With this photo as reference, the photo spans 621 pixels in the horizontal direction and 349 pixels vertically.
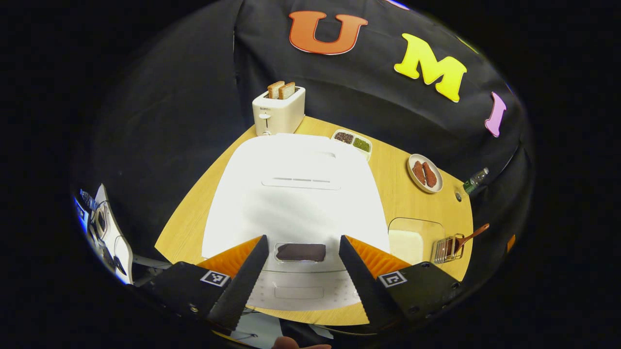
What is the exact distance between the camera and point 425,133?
557 mm

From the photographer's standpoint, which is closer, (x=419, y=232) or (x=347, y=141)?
(x=419, y=232)

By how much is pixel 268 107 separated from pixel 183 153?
1.740 ft

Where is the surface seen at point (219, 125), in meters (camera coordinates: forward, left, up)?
(0.656, 0.466, 0.294)

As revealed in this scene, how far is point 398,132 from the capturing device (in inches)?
23.76

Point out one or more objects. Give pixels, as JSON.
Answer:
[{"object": "pale button strip", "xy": [299, 292]}, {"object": "dark panel", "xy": [300, 252]}]

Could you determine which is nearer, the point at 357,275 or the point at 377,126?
the point at 357,275

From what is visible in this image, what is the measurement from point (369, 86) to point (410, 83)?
0.180 meters

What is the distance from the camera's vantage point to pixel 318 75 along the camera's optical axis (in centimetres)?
50.7

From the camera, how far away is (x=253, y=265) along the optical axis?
10.2cm

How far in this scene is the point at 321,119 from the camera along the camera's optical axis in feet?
2.182

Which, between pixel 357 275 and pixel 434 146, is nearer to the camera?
pixel 357 275

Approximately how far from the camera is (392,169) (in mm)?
471

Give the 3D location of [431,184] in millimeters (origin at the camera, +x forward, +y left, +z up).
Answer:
(438, -442, -36)

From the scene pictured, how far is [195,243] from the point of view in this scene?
0.257 m

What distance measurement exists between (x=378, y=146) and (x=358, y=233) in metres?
0.471

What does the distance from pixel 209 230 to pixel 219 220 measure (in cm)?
1.8

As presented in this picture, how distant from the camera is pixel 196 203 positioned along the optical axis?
0.321 metres
